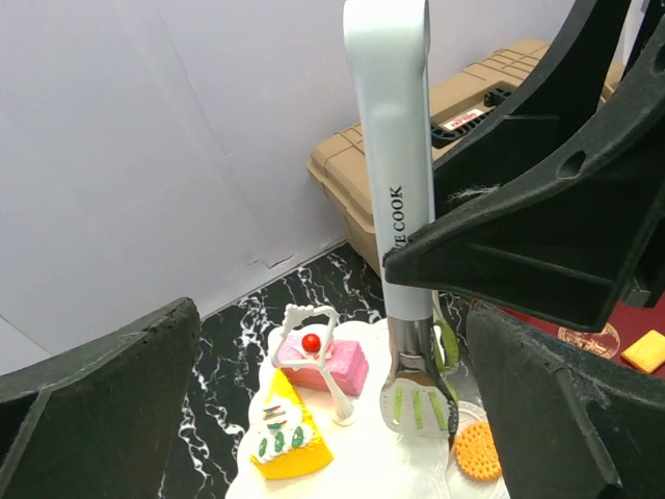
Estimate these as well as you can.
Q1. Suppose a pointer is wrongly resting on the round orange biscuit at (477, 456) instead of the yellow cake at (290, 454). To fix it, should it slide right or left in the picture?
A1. left

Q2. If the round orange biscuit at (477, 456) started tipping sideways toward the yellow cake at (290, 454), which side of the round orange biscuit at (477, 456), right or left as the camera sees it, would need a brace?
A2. left

